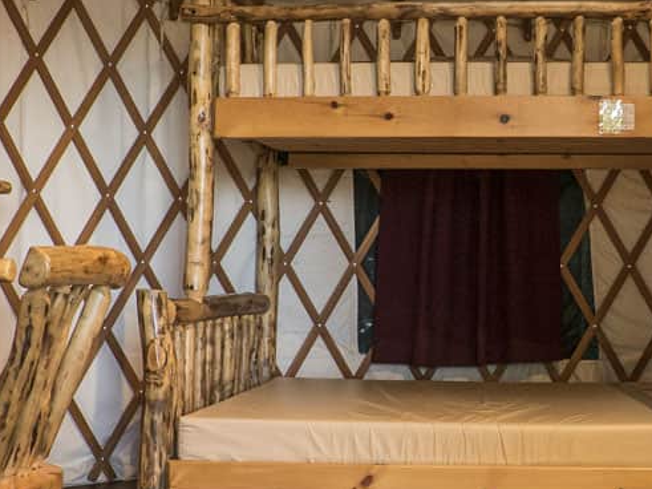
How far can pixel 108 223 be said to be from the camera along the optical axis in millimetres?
4235

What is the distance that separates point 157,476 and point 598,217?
211 centimetres

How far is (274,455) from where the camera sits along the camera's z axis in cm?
290

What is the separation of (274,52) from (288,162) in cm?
91

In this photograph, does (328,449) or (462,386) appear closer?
(328,449)

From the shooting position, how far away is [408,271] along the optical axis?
4.18 metres

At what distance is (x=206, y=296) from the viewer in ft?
10.9

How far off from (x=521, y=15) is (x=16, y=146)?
2026 millimetres

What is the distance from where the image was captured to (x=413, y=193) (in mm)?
4191

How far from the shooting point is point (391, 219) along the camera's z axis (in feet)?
13.8

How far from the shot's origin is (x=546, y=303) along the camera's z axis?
4079mm

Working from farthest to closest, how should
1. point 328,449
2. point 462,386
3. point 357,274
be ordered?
point 357,274, point 462,386, point 328,449

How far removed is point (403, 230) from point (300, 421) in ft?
4.79

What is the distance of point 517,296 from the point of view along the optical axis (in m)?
4.07

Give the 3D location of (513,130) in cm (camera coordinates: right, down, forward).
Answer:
(54, -33, 289)

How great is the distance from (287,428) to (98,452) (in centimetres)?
146

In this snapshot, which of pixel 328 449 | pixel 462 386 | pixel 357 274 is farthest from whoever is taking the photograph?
pixel 357 274

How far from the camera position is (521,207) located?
4.10m

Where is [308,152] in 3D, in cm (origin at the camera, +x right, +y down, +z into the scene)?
(-5, -34, 385)

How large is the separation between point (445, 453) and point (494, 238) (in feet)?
4.90

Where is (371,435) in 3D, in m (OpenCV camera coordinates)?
(0.13, 0.53, 2.84)

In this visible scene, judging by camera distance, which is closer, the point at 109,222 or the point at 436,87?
the point at 436,87
